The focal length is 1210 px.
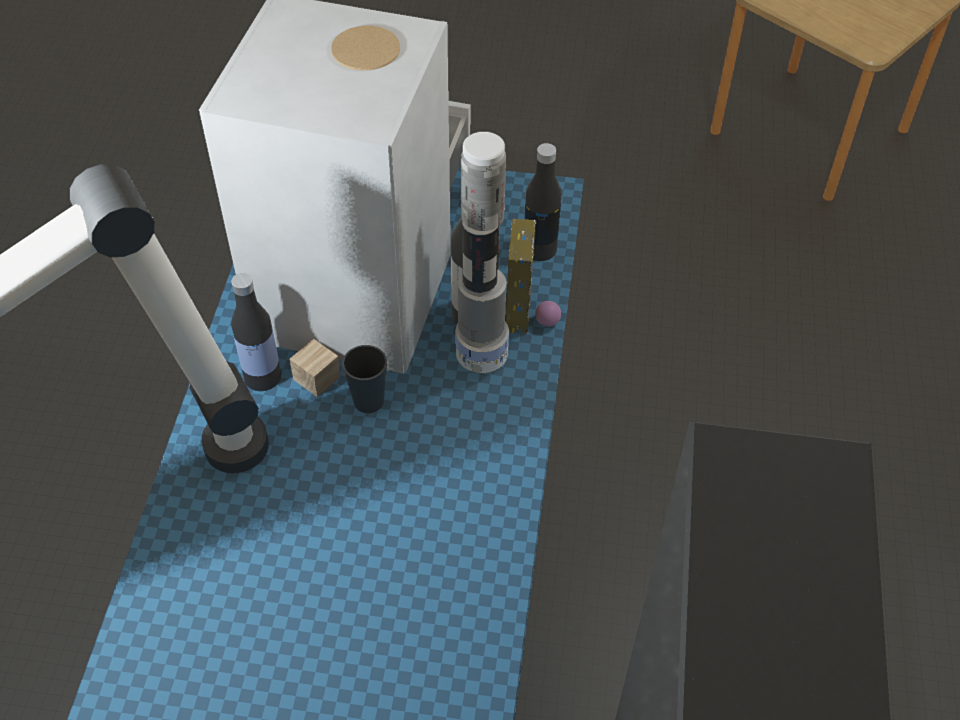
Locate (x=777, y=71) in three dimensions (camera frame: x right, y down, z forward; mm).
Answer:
(886, -859, 3614)

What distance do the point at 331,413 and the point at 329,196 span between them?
38.7 centimetres

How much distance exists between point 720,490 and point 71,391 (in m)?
2.161

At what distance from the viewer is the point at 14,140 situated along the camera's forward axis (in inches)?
133.74

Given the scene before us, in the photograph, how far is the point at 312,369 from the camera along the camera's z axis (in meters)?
1.898

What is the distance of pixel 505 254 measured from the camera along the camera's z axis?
6.977 ft

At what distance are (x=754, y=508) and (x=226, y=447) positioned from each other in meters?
0.999

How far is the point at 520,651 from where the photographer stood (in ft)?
5.468

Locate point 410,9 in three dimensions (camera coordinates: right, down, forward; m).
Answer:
(-0.217, -1.093, 3.786)

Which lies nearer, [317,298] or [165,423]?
[317,298]

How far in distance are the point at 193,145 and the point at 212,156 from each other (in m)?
1.791

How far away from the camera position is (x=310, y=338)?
1.953 m

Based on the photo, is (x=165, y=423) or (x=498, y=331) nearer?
(x=498, y=331)

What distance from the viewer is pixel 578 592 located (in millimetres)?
2547

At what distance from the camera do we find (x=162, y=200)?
3255mm

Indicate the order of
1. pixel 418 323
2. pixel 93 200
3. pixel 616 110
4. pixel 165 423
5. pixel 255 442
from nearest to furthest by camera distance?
pixel 93 200, pixel 255 442, pixel 418 323, pixel 165 423, pixel 616 110

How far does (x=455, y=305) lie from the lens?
1989 mm
